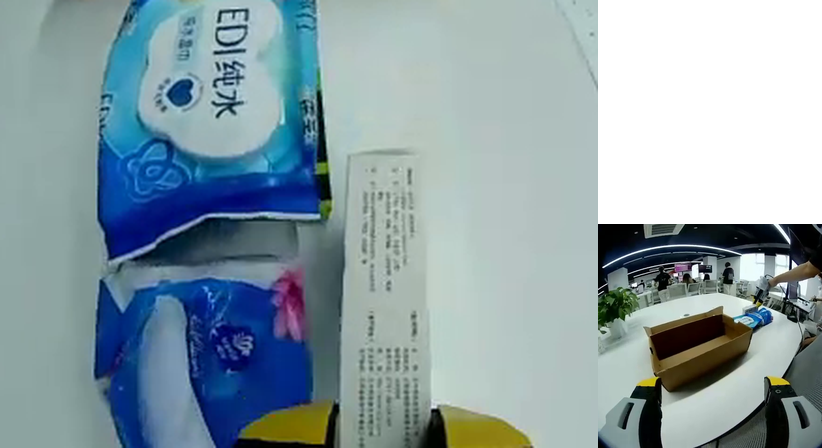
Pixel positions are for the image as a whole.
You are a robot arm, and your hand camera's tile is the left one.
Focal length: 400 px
1. What's the length of the vector from the surface at column 294, row 52 to the surface at column 405, row 400?
The distance is about 7 in.
2. camera distance: the surface at column 119, row 419 less than the surface at column 323, row 124? Reply YES or NO.
YES.
3. Where along the depth axis is the surface at column 355, row 388, counting from the camera?
Roughly 4 in.
4. is the surface at column 107, row 358 nearer to camera compared to the surface at column 137, row 163
Reply YES or NO.
YES.
5. The narrow white printed carton at column 383, row 303 — depth?
5 in from the camera.
6. what is distance of the surface at column 405, row 400 to the camera
Its depth is about 4 in.
7. How far into the scene is the surface at column 294, row 52, counting from the camera?
Close to 7 in.
